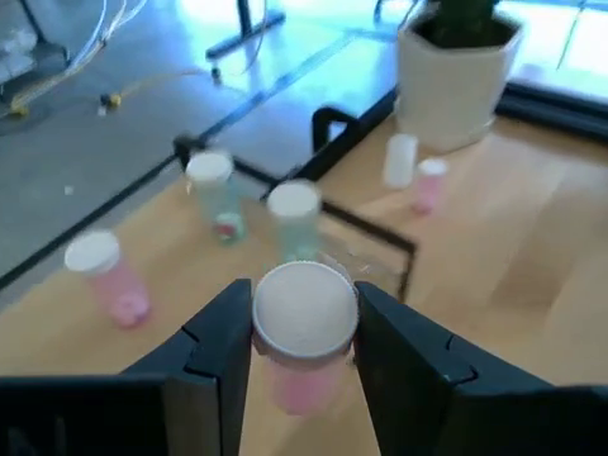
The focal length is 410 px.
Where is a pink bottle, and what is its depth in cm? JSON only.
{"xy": [93, 259], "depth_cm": 21.2}
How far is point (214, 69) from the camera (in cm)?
267.8
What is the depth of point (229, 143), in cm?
213.0
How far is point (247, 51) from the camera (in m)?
2.831
